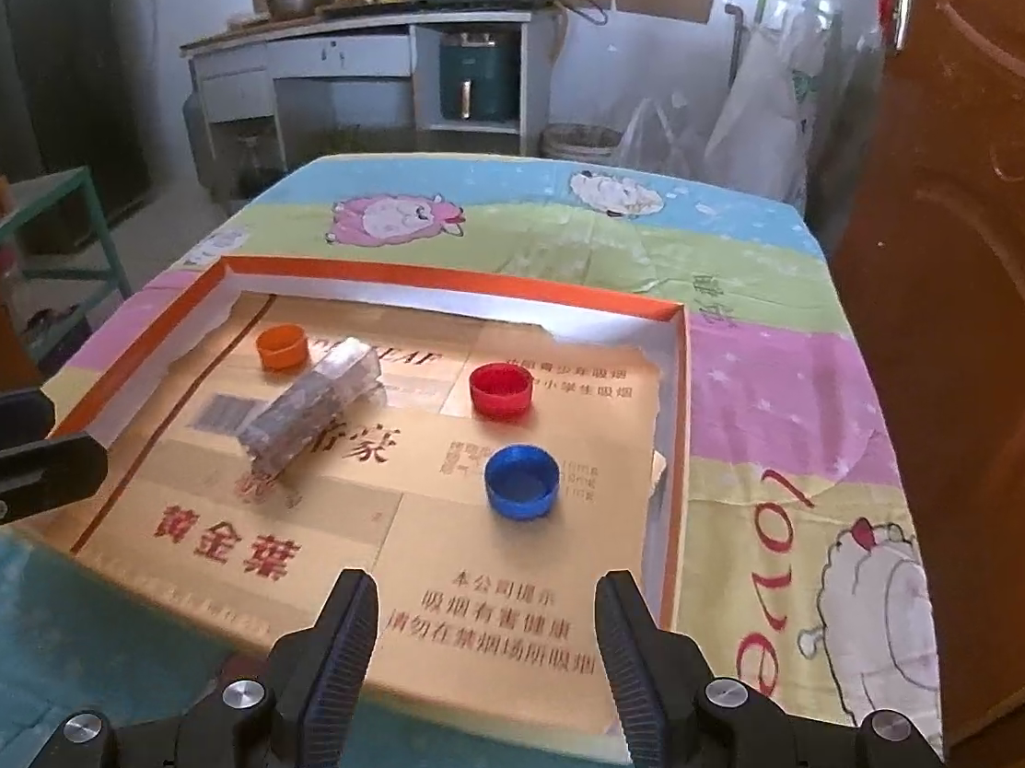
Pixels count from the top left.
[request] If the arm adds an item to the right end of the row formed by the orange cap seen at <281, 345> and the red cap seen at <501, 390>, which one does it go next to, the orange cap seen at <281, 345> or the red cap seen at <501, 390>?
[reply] The red cap.
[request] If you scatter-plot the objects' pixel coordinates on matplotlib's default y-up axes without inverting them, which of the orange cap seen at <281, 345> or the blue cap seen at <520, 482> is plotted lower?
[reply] The orange cap.
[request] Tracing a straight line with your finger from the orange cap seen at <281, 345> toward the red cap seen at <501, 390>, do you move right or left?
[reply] Right.
